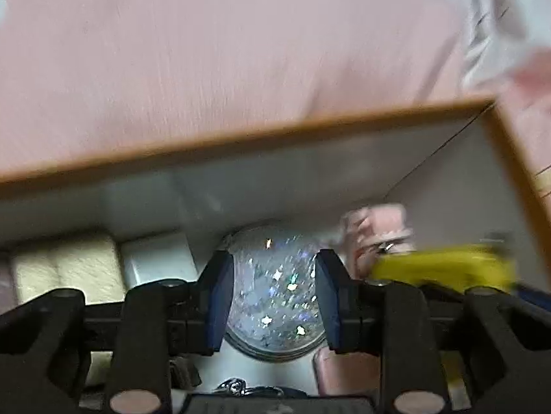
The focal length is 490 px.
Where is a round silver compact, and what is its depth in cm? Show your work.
Position in the image: (274, 312)
Edges: (273, 226), (275, 360)
Span in pixels = sqrt((275 - 273)^2 + (360 - 226)^2) = 134 px
Actual span: about 6.8 cm
Depth = focal length * actual span / span in pixels = 490 * 6.8 / 134 = 24.9 cm
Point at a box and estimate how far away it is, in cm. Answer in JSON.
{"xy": [451, 162], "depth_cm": 23.5}
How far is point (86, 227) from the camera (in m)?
0.172
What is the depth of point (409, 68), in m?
0.280
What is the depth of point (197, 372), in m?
0.201
